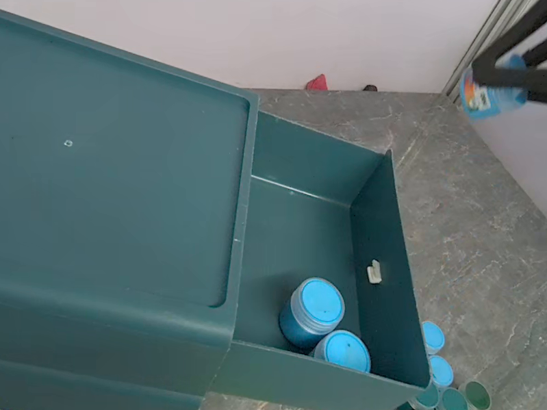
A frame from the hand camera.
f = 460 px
**Question:** Which object lies further away from the lens, point <139, 304> or point <373, 47>? Format: JSON
**Answer:** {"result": "point <373, 47>"}

**Question:** Please compute the straight-line distance between point <58, 118> and point <86, 248>. (in inches) Format: JSON
**Answer:** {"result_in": 3.3}

**Question:** Give the depth of point <471, 407> relative to the camera. (in inches) Format: JSON
**Answer:** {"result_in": 18.2}

